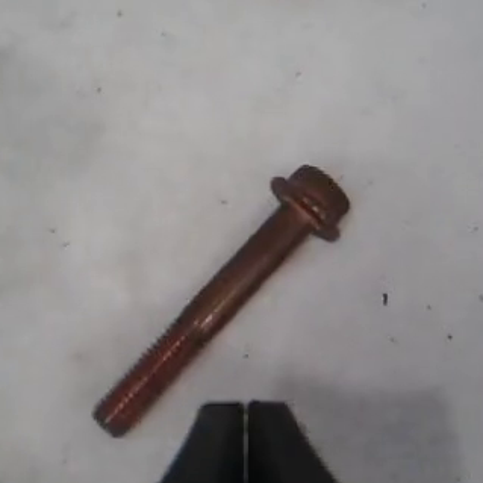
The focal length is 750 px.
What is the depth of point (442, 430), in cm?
17.6
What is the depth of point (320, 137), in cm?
19.1
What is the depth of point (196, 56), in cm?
19.4
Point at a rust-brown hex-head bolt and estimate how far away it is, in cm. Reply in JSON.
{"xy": [315, 205], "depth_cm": 18.2}
